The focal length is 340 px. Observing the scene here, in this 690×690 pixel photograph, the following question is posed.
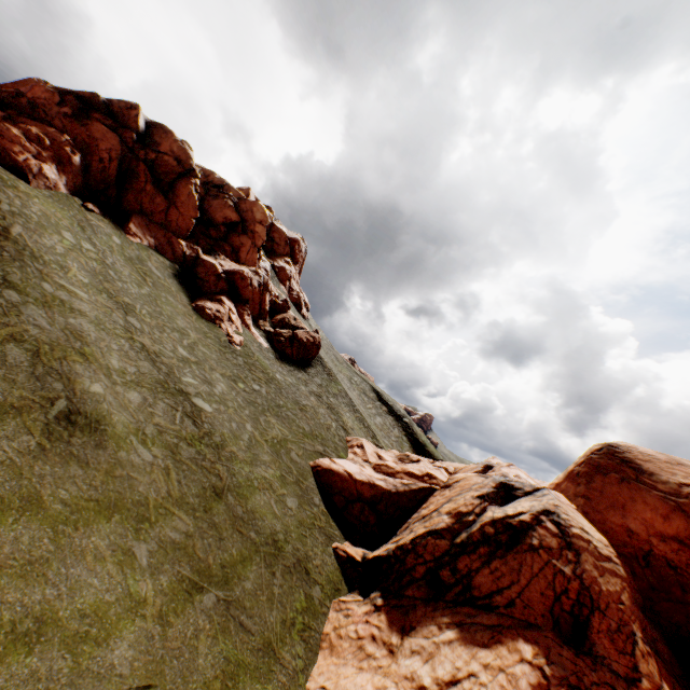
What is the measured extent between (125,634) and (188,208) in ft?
123

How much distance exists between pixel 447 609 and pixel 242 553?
10022 mm

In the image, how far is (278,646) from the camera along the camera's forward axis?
47.8 ft

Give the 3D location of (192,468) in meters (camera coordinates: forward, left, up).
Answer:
(18.02, 7.97, -6.45)

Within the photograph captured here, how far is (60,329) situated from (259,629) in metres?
16.2

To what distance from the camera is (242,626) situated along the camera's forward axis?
14.0 meters

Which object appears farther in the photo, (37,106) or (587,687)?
(37,106)

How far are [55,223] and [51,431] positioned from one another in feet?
53.5

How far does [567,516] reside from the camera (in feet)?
56.6

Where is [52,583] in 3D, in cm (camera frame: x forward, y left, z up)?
(1001, 849, -693)

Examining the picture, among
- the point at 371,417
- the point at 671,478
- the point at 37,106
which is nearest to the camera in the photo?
the point at 671,478

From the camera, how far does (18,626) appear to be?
28.8ft

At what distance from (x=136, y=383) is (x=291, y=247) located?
54035 mm

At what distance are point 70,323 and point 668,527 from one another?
30.6 metres

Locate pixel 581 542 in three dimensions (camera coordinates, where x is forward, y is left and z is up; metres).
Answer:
(16.02, -10.99, -9.18)

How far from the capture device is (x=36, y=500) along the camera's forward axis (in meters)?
11.1

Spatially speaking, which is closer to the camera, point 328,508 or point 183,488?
point 183,488

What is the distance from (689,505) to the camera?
16453mm

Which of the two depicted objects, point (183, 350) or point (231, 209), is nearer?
point (183, 350)

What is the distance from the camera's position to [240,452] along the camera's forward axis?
72.4 feet

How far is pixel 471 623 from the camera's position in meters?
15.1

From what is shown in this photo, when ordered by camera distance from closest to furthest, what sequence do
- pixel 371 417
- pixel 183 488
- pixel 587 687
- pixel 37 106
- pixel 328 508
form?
pixel 587 687 < pixel 183 488 < pixel 328 508 < pixel 37 106 < pixel 371 417

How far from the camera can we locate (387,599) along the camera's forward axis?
17.6 m
